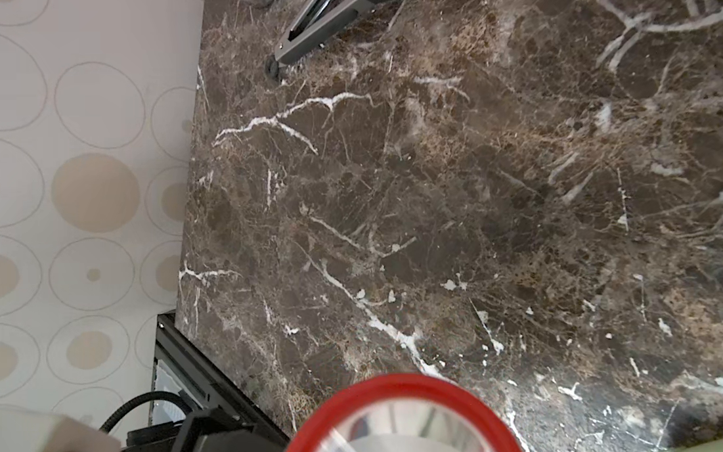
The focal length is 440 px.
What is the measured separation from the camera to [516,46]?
300mm

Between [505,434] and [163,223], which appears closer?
[505,434]

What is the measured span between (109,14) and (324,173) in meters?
0.41

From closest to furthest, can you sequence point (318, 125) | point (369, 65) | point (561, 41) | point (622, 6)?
point (622, 6)
point (561, 41)
point (369, 65)
point (318, 125)

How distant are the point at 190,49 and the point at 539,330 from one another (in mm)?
655

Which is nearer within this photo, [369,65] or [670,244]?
[670,244]

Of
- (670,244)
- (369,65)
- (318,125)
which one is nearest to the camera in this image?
(670,244)

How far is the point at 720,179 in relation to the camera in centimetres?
20.8

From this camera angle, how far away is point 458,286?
323 mm

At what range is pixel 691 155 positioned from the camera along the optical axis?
21.8cm

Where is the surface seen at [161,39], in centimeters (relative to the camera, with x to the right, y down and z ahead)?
(-27.9, -24.3, 69.8)

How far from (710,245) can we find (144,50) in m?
0.71

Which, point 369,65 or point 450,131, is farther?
point 369,65

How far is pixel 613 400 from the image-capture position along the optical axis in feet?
0.77

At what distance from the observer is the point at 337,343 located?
1.397 feet

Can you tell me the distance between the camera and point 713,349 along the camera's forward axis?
0.20 m

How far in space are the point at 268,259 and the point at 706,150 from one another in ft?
1.39

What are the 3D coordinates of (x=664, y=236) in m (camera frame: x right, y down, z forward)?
(0.166, 0.005, 0.224)

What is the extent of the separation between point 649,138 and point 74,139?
684 millimetres

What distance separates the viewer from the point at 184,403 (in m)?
0.62

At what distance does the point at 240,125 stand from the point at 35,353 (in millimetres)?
429

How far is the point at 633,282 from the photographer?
0.23 metres

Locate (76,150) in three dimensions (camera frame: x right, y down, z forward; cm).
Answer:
(-37.6, -9.0, 65.6)
